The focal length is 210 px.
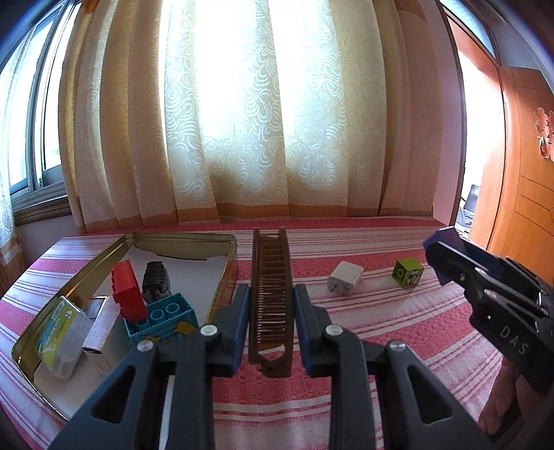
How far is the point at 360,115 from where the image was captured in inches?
16.35

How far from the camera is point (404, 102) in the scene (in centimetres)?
36.8

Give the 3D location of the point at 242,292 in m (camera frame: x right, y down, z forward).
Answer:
(-0.015, 0.030, 0.109)

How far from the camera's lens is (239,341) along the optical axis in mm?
77

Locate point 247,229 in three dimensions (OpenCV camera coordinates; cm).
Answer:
(-4.9, -1.5, 43.9)

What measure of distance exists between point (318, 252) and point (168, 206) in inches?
12.98

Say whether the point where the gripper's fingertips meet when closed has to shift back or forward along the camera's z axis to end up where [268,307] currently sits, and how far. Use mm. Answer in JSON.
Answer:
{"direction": "back", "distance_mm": 20}

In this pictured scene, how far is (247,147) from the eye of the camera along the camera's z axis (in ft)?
1.320

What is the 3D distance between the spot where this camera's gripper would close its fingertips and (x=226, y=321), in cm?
5.0

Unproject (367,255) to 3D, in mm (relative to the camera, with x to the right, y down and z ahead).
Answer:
(170, 33, 346)

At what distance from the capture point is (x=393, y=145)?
0.433m

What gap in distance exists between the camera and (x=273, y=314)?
108 millimetres

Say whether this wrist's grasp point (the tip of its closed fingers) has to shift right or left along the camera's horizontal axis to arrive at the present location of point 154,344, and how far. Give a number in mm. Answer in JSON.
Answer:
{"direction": "left", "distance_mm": 44}

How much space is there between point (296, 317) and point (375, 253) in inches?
12.20

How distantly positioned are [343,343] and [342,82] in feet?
1.590

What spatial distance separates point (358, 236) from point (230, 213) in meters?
0.290

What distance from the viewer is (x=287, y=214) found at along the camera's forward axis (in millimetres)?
489

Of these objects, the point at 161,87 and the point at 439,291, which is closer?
the point at 439,291

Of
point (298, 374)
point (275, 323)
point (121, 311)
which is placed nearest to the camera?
point (275, 323)

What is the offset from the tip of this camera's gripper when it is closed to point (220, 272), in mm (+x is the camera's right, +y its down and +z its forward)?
(-70, 15, 157)

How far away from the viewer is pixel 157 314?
15.9 cm

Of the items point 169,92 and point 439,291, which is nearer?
point 439,291

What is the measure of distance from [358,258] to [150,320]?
12.50 inches

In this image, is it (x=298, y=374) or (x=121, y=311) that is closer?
(x=121, y=311)

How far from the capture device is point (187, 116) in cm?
33.5

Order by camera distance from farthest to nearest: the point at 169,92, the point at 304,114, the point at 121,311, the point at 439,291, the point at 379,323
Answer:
the point at 304,114
the point at 169,92
the point at 439,291
the point at 379,323
the point at 121,311

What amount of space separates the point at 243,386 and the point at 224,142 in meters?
0.435
